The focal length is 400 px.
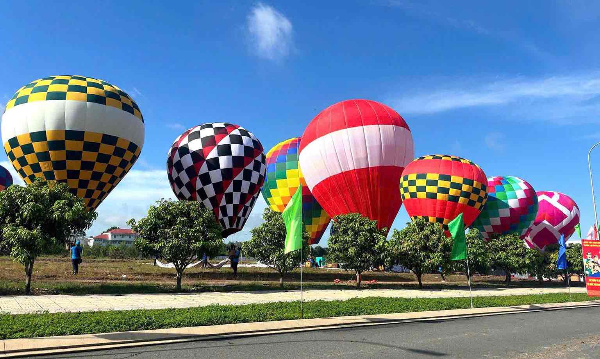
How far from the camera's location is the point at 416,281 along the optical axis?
33.8 metres

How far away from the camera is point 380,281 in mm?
32656

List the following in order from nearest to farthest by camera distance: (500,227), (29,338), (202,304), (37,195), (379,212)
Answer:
1. (29,338)
2. (202,304)
3. (37,195)
4. (379,212)
5. (500,227)

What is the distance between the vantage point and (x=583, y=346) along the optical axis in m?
10.4

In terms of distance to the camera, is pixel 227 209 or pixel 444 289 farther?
pixel 227 209

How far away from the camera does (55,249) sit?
58.2 ft

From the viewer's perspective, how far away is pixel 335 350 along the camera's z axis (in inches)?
357

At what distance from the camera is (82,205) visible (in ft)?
60.9

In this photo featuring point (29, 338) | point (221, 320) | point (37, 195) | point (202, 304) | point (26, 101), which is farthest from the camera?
point (26, 101)

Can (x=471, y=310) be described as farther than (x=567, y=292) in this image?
No

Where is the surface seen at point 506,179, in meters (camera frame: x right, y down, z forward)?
(22.03, -0.02, 42.16)

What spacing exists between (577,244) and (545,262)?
12.3m

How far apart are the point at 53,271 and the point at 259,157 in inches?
685

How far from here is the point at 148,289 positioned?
19.5m

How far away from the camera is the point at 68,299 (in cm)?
1549

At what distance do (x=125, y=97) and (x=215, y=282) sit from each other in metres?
15.4

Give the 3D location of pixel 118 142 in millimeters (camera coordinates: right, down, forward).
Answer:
(-12638, -2544, 27562)

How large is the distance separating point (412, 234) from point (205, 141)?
58.9 ft

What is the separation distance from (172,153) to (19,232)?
17918 millimetres

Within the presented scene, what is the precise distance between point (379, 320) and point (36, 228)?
582 inches

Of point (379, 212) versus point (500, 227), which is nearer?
point (379, 212)

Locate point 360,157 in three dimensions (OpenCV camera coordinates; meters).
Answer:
(4.94, -1.81, 32.38)

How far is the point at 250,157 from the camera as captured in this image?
111 ft
